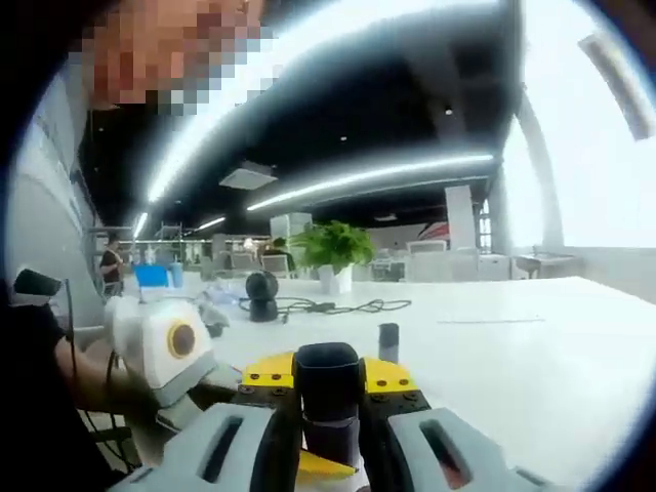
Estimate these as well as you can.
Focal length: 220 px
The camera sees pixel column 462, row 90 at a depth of 176.5 cm.
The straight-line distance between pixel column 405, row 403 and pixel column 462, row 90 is 305.4 cm.
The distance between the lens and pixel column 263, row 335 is 44.9 cm.
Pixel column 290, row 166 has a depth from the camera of 385.6 cm.
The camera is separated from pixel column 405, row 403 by 6.1 cm.
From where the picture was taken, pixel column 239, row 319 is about 57.3 cm away.
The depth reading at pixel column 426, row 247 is 217.5 cm.
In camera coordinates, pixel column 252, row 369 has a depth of 8.1 cm.
